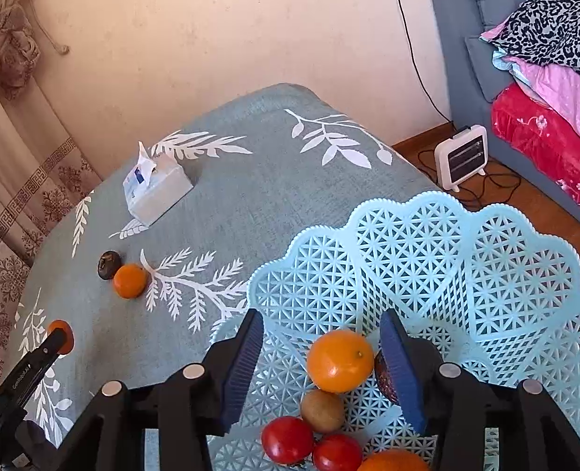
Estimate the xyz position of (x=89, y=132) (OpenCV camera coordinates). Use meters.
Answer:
(-0.857, -0.436, 0.948)

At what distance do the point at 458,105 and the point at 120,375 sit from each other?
1.673 metres

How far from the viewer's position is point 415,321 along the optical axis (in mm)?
164

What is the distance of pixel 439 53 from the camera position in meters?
1.108

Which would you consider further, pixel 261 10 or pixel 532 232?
pixel 261 10

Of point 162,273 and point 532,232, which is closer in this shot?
point 532,232

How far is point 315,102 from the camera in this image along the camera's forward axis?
0.451 metres

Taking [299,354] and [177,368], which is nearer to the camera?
[299,354]

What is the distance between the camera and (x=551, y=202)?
2.879ft

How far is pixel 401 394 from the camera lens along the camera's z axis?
3.05 inches

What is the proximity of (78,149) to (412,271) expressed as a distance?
1298 mm

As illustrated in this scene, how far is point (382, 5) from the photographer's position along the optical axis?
3.024ft

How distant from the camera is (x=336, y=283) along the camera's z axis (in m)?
0.185

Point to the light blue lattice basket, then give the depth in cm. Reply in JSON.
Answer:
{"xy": [509, 274], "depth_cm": 12.5}

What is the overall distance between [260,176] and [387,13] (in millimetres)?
1184

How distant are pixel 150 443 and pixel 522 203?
140.3 cm

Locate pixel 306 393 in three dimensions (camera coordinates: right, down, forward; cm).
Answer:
(0.8, 9.3, 15.2)

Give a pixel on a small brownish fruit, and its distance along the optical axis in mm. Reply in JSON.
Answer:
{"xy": [322, 411], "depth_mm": 138}

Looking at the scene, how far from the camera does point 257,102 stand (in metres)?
0.492
